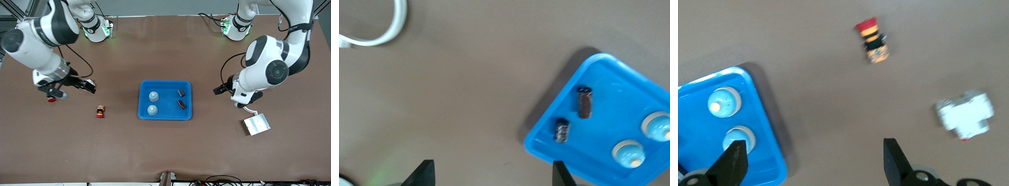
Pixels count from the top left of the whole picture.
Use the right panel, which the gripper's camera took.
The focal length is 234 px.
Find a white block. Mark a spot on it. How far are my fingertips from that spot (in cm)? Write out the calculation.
Where the fingertips would meet: at (815, 143), depth ≈ 16.4 cm
White block: at (965, 114), depth ≈ 40.3 cm
Ahead = object depth − fingertip depth = 40.3 − 16.4 = 23.9 cm
Right of the fingertips ≈ 24.6 cm
Down from the fingertips ≈ 3.8 cm
Total distance = √(ahead² + right² + down²) = √(23.9² + 24.6² + 3.8²) = 34.5 cm
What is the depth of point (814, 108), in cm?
47.7
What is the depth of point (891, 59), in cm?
44.2
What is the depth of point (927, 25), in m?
0.425
